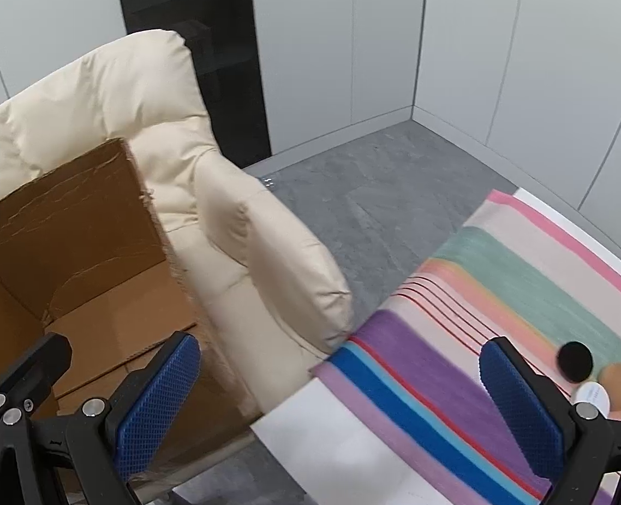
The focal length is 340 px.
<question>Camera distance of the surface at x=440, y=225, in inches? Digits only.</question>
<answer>41.9</answer>
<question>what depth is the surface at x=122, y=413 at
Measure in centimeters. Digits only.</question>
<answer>6.7</answer>
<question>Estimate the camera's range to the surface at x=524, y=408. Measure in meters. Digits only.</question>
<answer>0.070</answer>
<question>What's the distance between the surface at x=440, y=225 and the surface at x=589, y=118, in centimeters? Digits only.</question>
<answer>65.9</answer>
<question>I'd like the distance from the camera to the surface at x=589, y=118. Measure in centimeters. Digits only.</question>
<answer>74.2</answer>
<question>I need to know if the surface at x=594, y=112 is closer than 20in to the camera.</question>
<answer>Nope</answer>
